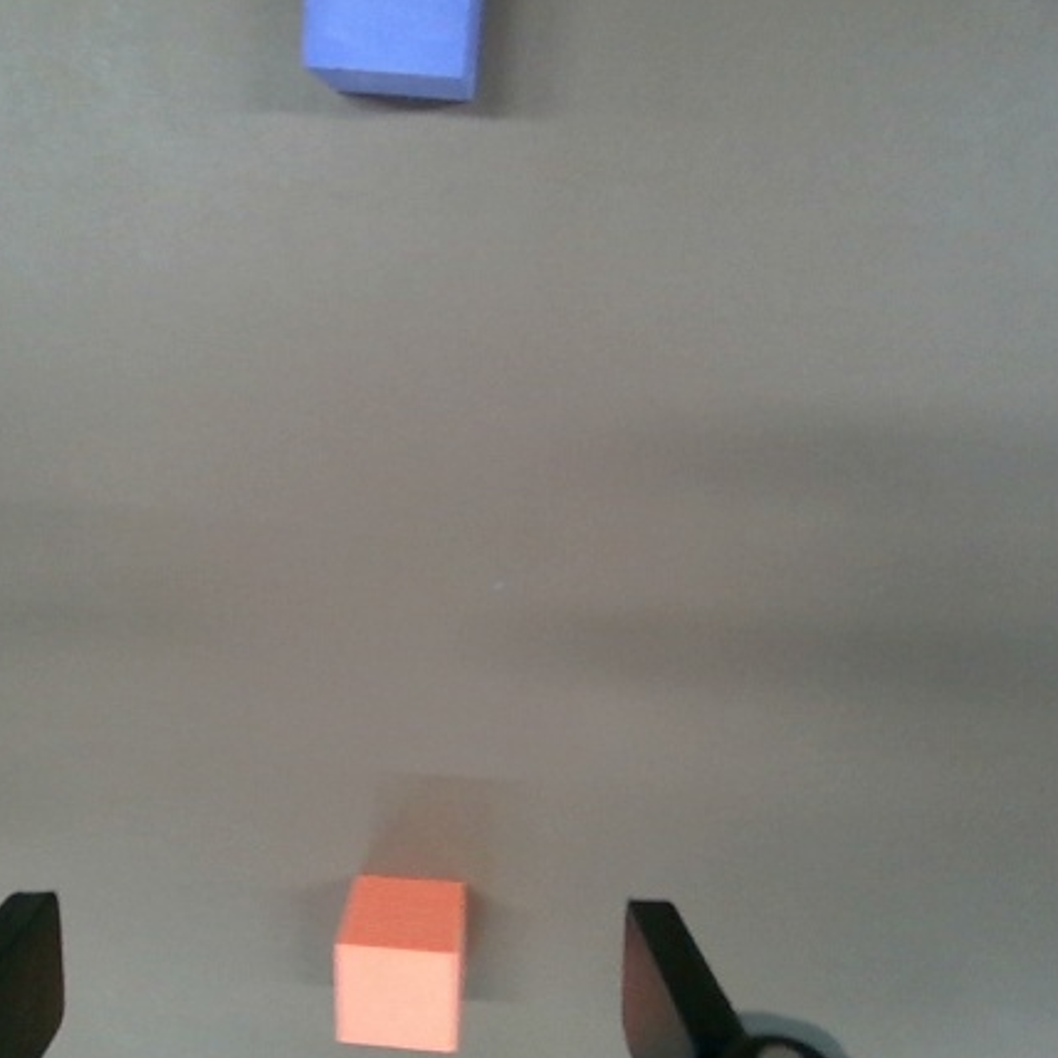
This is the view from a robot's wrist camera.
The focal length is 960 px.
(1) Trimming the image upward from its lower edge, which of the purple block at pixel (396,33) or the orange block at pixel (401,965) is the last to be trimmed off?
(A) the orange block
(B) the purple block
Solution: B
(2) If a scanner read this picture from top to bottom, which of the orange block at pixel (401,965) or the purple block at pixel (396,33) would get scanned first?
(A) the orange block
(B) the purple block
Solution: B
